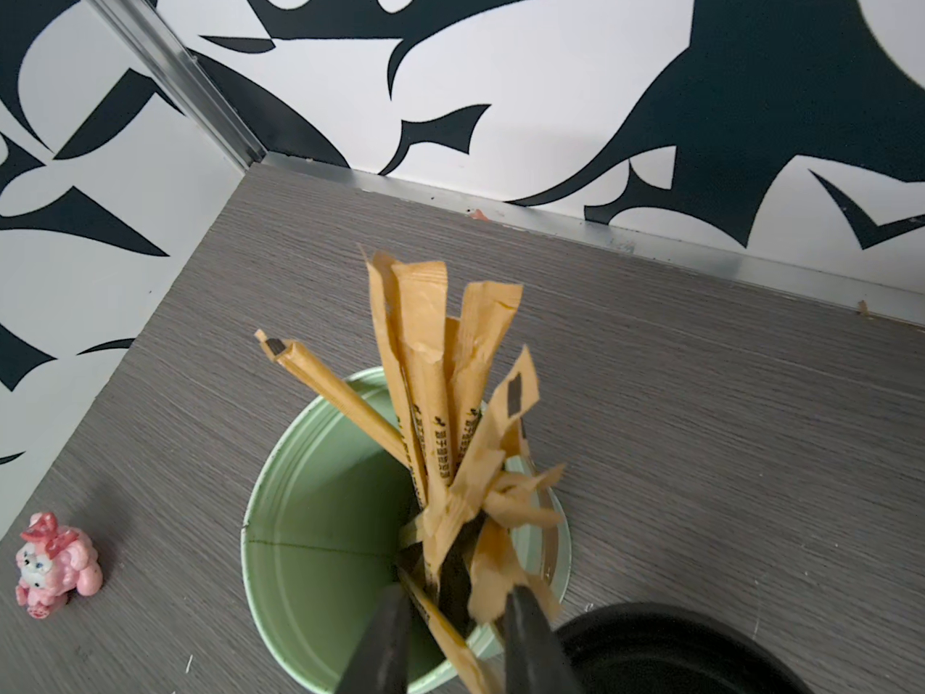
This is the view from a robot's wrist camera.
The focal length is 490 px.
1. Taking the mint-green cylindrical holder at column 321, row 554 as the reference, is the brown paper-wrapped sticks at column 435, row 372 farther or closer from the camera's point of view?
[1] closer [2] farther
1
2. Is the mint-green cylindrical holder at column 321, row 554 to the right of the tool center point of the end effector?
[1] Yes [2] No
2
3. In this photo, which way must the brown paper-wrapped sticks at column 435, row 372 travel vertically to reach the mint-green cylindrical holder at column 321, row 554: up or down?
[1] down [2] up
1
